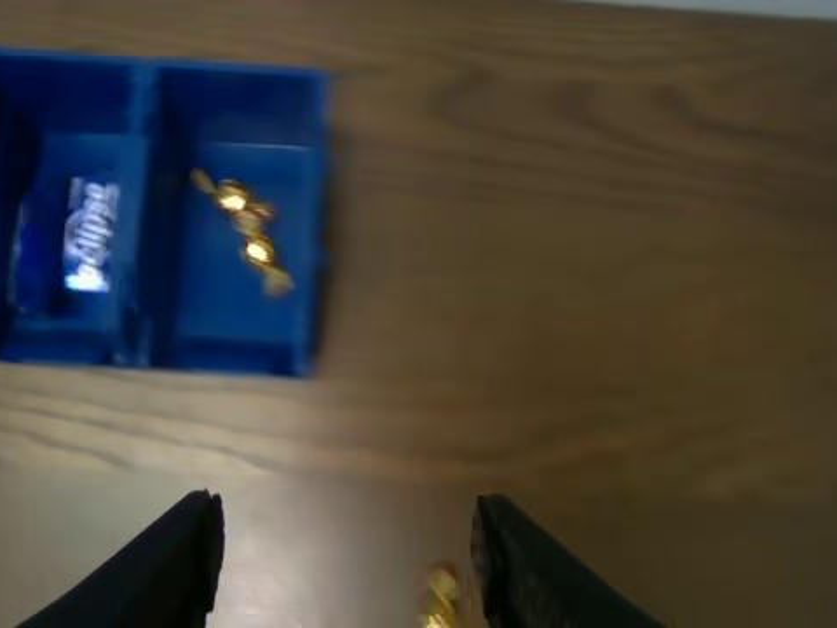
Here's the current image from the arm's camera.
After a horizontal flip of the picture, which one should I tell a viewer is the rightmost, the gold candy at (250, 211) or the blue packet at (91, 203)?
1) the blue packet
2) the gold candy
1) the blue packet
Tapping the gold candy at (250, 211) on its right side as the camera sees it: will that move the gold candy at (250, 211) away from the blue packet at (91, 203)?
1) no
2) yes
1) no
